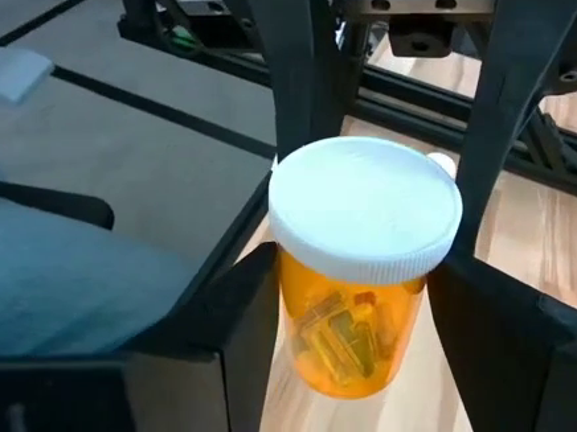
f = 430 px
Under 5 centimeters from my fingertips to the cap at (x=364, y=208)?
Yes.
